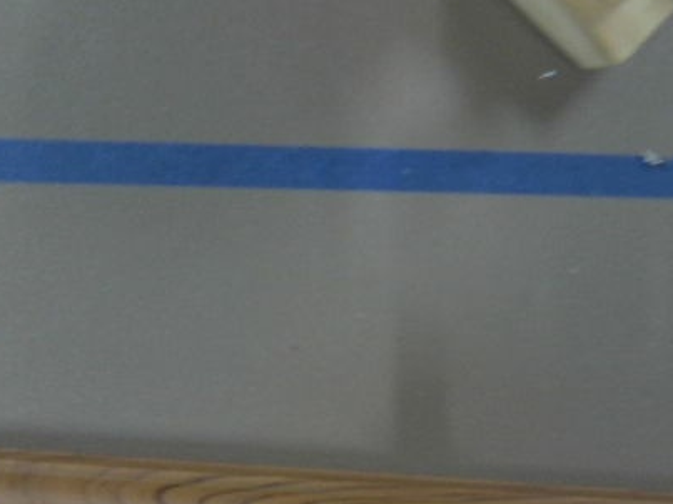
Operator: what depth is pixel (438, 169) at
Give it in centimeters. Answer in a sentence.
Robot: Seen from the camera, pixel (438, 169) lies at a depth of 18 cm.
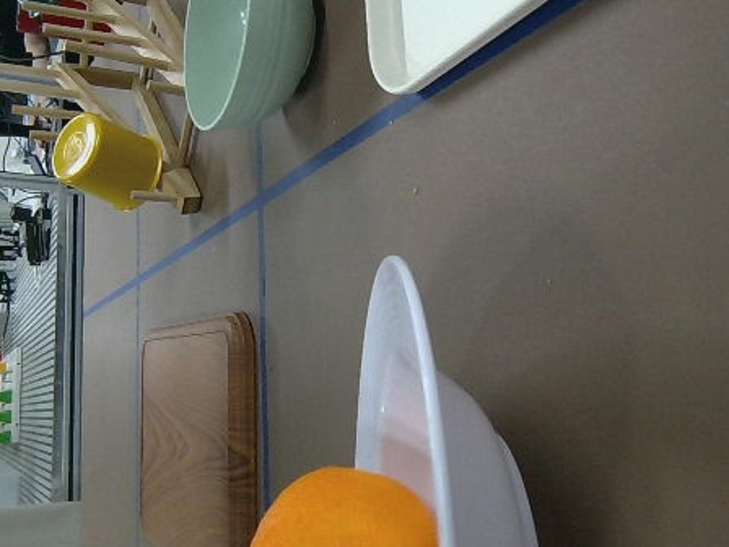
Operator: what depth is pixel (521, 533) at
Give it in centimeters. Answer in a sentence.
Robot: Seen from the camera, pixel (521, 533) lies at a depth of 19 cm.
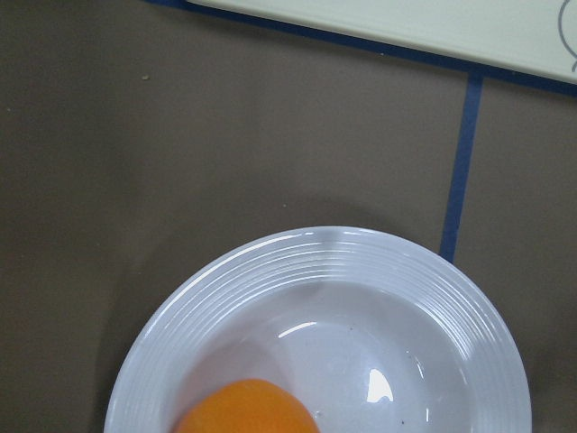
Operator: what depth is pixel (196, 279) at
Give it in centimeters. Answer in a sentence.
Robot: Seen from the camera, pixel (196, 279) lies at a depth of 20 cm.
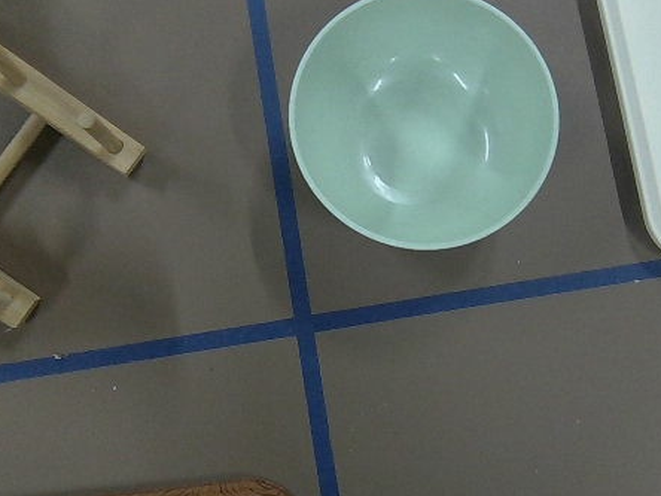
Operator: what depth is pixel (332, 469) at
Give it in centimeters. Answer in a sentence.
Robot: Seen from the camera, pixel (332, 469) lies at a depth of 38 cm.
